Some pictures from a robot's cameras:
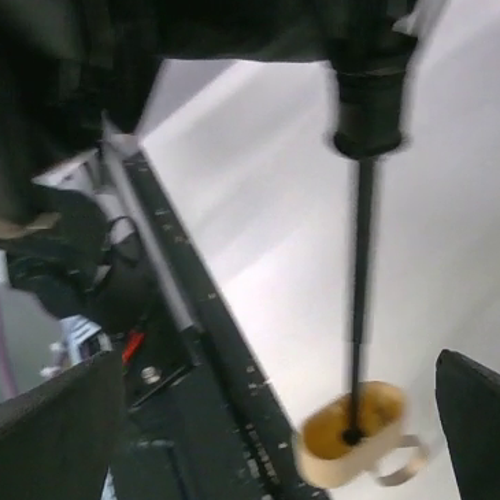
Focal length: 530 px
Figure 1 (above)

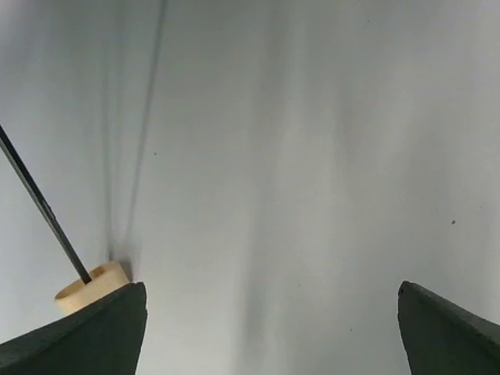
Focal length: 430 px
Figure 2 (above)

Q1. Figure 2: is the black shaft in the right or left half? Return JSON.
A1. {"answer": "left"}

